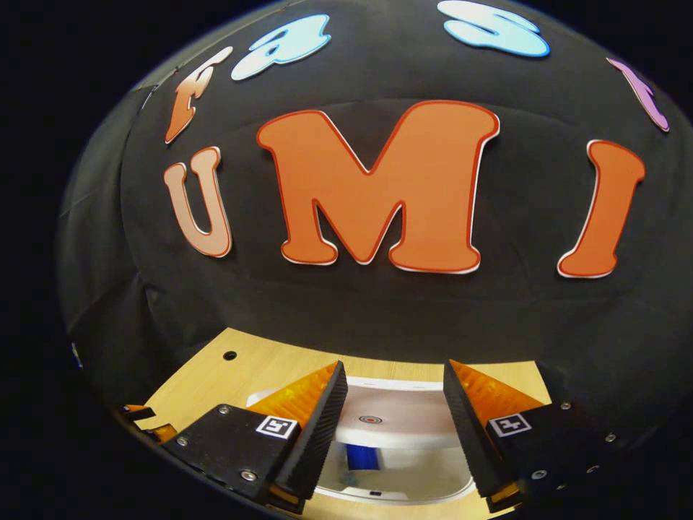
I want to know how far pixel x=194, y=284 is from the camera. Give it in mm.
about 648 millimeters
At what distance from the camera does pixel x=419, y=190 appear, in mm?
about 281 millimeters
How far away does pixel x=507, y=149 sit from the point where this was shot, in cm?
about 21.8 centimeters
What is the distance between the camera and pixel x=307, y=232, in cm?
about 37.4 centimeters
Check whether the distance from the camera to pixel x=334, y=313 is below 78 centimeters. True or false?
true
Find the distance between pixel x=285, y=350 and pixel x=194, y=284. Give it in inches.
about 15.3 inches
